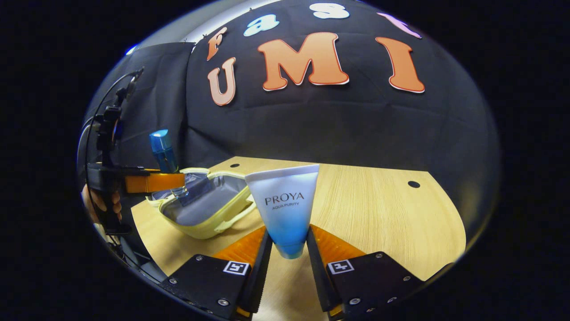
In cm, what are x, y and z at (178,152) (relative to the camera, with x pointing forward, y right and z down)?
(84.1, -80.9, -10.5)

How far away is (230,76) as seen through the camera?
56.2 cm

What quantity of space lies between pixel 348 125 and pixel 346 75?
0.709 feet

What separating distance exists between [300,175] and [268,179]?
0.022 meters

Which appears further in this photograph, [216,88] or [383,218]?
[216,88]

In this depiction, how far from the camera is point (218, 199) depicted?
414mm

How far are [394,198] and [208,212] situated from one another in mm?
556

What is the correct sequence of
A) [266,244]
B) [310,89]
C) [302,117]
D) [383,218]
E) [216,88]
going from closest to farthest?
[266,244], [383,218], [310,89], [302,117], [216,88]

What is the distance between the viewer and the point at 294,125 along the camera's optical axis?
1.901 feet

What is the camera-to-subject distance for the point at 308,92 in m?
0.473

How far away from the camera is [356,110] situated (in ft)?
1.432

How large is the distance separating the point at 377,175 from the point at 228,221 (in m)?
0.524

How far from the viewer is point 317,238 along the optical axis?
0.108 meters

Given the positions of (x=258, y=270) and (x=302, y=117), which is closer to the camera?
(x=258, y=270)

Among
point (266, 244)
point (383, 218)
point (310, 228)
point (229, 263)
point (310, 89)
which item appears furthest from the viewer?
point (310, 89)

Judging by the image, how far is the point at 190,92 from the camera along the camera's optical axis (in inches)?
29.67

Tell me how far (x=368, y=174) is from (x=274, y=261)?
1.533 ft

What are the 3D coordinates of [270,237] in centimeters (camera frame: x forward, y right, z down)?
(12.2, -1.6, 8.0)

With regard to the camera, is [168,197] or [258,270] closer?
[258,270]

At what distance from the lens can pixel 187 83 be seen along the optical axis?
0.731 metres

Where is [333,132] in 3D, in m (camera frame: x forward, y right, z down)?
(0.526, 0.181, -0.144)

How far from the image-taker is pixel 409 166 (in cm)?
44.4

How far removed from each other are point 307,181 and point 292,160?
1.970ft
